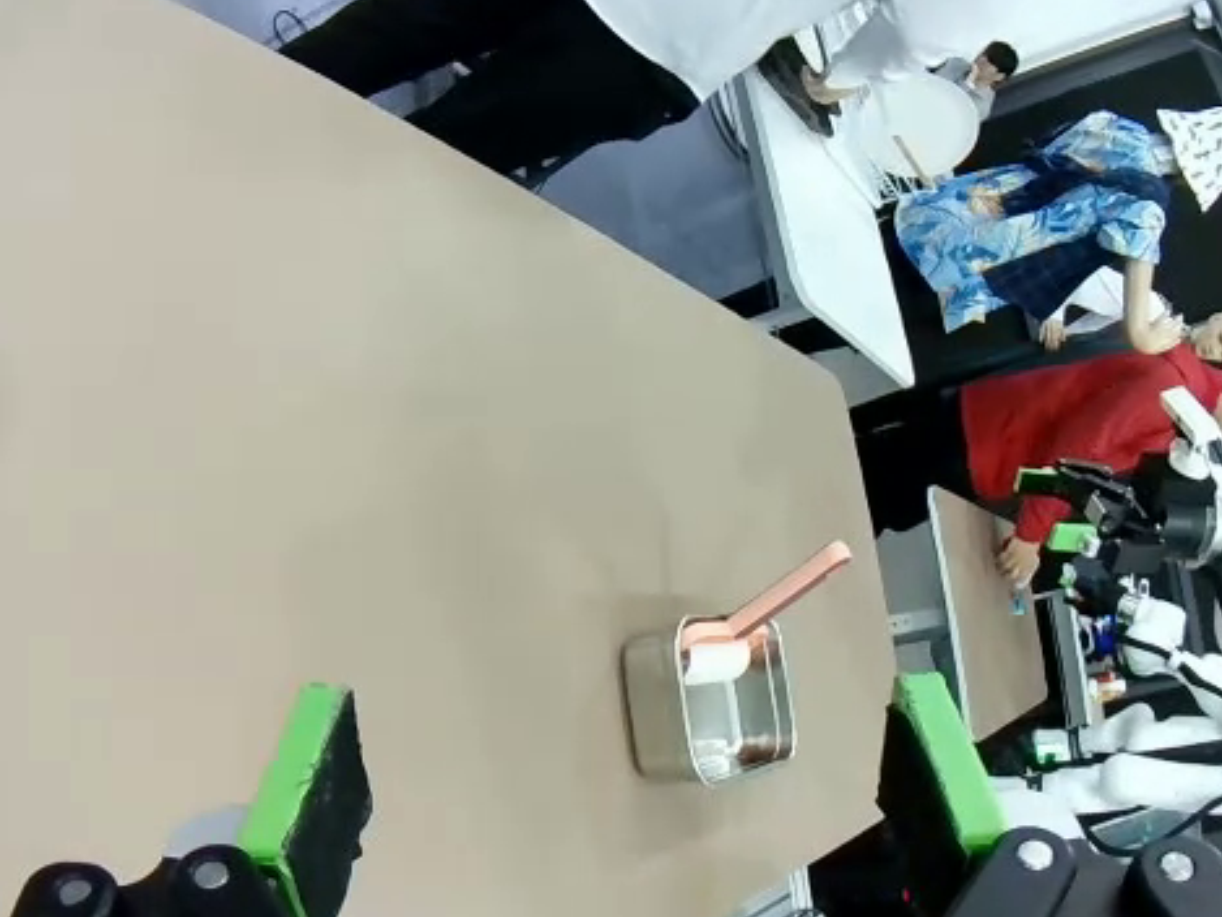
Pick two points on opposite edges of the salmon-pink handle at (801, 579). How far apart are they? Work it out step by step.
True size: about 11.0 cm
Endpoints: (728, 632), (847, 547)
Size in pixels = sqrt((847 - 728)^2 + (632 - 547)^2) = 146 px
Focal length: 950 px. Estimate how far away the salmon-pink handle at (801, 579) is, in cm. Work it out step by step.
Distance = focal length * true size / size in pixels = 950 * 11.0 / 146 = 71.6 cm
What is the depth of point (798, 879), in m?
1.09
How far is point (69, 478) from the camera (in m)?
0.36
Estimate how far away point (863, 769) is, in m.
1.03
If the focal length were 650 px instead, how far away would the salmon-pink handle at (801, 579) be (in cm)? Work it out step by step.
Distance = focal length * true size / size in pixels = 650 * 11.0 / 146 = 49.0 cm
